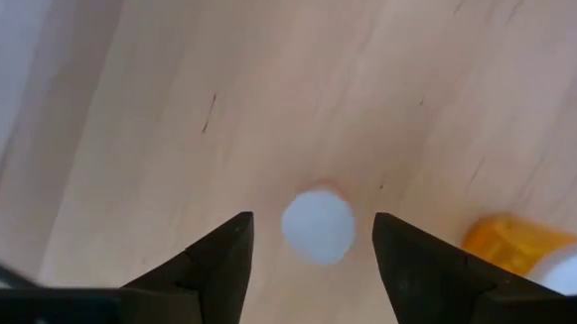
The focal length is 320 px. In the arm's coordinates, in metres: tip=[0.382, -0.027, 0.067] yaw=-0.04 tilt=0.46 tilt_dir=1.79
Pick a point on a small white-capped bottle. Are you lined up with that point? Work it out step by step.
Small white-capped bottle: pixel (317, 225)
Where the gripper would land: (313, 231)
Gap right in the image ≈ 0.002 m
Gap up in the image ≈ 0.002 m
Image right, in the arm's axes = (cos(yaw), sin(yaw)) = (cos(-0.04), sin(-0.04)) = (0.999, -0.040)
Image up, in the arm's axes = (-sin(yaw), cos(yaw)) = (0.040, 0.999)
Move = gap right × image right + gap up × image up = 0.002 × (0.999, -0.040) + 0.002 × (0.040, 0.999) = (0.002, 0.002) m
Goal = tip + move = (0.382, -0.027) + (0.002, 0.002) = (0.384, -0.025) m
Length of the move = √(0.002² + 0.002²) = 0.003 m
Lined up (within 0.02 m)? 0.003 < 0.02, so yes
